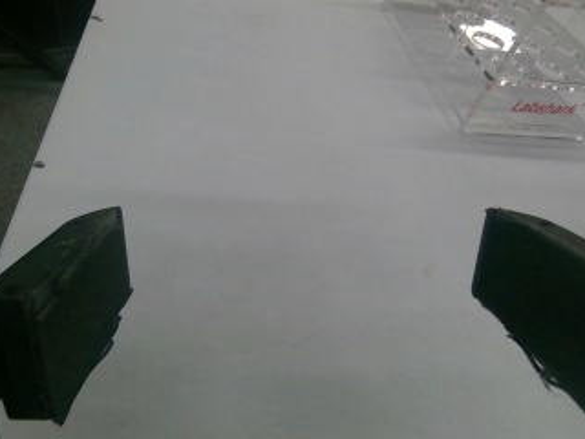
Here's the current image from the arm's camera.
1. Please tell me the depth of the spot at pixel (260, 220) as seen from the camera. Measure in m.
approx. 0.158 m
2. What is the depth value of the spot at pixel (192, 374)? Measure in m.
approx. 0.116 m
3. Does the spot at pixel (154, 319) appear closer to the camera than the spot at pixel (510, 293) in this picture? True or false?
false
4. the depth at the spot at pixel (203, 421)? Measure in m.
approx. 0.109 m
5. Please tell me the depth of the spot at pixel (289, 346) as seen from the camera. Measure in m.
approx. 0.129 m
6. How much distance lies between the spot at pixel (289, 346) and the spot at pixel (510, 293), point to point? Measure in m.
approx. 0.067 m
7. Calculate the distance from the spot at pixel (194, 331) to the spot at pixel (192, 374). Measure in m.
approx. 0.013 m
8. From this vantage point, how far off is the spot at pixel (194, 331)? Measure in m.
approx. 0.125 m
